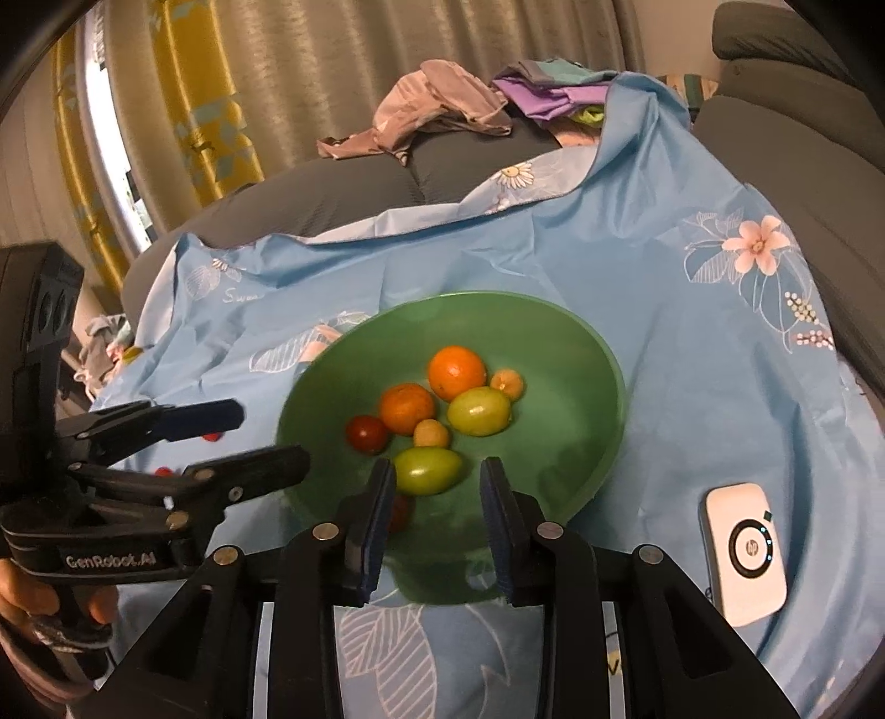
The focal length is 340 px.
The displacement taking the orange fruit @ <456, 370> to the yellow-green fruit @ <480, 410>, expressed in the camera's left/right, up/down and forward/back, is 1.6cm to the right, 2.8cm down and 2.3cm back.
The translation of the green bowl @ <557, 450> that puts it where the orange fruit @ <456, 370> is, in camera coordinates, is 6.8cm to the left, 5.5cm up and 3.8cm forward.
